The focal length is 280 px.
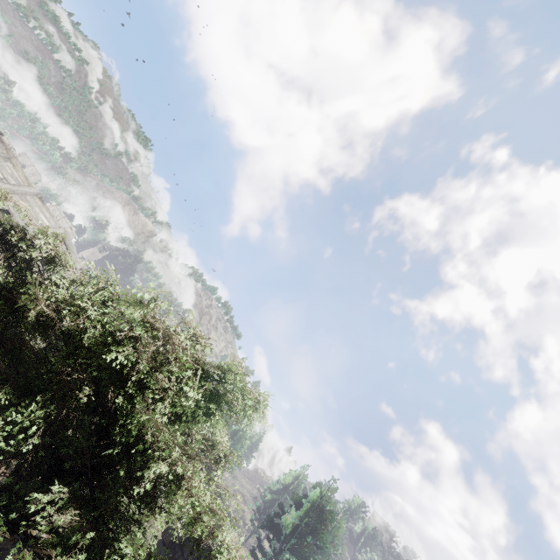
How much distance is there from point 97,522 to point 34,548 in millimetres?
869

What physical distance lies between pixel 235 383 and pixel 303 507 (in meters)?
21.8

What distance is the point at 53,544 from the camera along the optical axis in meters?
4.50

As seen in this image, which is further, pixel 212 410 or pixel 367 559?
pixel 367 559

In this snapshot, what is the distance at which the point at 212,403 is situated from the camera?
6621 millimetres

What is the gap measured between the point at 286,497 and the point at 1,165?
1893 inches

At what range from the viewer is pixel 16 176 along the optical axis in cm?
1556

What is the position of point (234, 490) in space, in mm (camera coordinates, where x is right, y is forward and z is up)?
(-9305, 56719, -42628)

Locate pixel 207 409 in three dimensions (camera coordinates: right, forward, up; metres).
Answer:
(-1.71, 6.62, -3.07)

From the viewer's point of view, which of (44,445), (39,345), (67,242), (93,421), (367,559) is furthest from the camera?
(367,559)

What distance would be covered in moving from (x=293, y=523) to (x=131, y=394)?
22790mm

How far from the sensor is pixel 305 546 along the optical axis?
2050cm

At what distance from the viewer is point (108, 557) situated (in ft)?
14.6

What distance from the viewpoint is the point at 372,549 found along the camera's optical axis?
77562mm

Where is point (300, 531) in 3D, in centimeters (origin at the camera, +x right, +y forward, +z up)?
(157, 2142, -1925)

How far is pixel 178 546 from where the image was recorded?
923cm

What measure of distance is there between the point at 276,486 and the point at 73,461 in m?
39.7

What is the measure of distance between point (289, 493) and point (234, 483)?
32245 millimetres

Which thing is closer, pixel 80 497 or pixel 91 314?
pixel 80 497

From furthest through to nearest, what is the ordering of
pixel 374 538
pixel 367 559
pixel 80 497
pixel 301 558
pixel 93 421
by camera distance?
pixel 374 538, pixel 367 559, pixel 301 558, pixel 93 421, pixel 80 497

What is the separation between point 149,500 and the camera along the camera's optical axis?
5680mm

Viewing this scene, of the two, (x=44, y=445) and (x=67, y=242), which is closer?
(x=44, y=445)

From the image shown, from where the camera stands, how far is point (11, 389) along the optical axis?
17.4 ft
